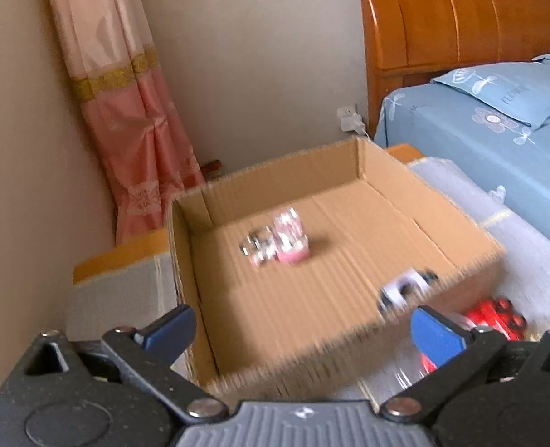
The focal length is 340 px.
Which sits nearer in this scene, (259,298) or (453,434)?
(453,434)

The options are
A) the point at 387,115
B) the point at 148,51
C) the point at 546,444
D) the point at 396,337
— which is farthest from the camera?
the point at 387,115

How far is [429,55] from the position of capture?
100.1 cm

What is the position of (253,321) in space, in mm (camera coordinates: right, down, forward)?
(-20, 87, 291)

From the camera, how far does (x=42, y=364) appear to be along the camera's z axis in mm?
75

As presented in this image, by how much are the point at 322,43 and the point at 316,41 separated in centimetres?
2.4

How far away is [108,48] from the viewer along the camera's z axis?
612mm

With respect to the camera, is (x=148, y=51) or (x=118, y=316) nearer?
(x=118, y=316)

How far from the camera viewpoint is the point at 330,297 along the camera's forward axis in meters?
0.298

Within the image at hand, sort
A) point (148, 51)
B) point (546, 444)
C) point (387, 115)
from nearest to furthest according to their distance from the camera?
point (546, 444) < point (148, 51) < point (387, 115)

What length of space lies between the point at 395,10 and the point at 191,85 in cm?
72.6

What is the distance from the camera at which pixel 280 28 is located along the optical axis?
1.023 meters

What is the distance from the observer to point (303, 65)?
1.120m

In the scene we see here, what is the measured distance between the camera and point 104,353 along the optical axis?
82 mm

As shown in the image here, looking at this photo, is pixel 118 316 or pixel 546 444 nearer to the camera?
pixel 546 444

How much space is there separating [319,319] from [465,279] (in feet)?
0.419

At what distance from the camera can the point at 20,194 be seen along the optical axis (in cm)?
40.3

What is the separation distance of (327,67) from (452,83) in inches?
18.02

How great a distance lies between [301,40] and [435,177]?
86.4cm

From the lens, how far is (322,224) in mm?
387

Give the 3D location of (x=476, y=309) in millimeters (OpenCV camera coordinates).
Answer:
(171, 74, 246)

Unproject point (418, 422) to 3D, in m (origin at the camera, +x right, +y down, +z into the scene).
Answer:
(0.027, 0.038, 0.052)

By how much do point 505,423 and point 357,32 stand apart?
1.313m
